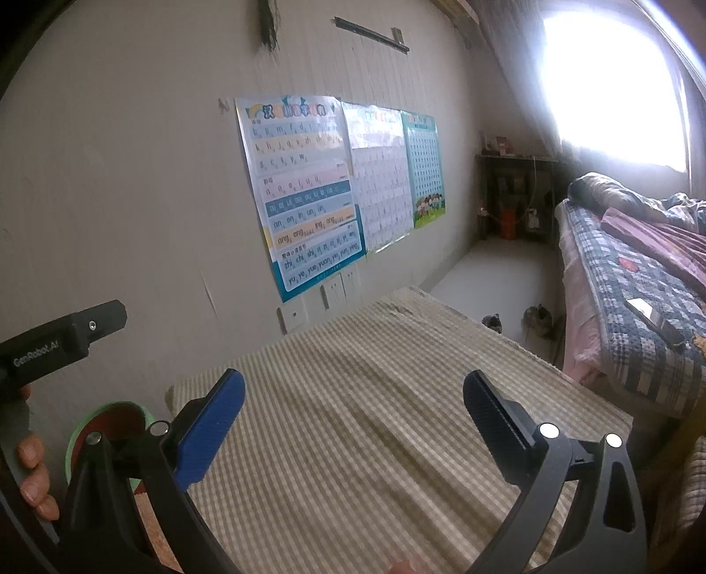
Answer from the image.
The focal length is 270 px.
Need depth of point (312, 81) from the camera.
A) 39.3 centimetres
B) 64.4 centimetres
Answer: B) 64.4 centimetres
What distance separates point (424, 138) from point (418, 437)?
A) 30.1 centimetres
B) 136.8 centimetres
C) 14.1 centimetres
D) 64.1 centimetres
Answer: B) 136.8 centimetres
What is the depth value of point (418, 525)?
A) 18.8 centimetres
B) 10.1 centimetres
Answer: A) 18.8 centimetres
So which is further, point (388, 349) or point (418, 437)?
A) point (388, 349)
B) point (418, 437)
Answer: A) point (388, 349)
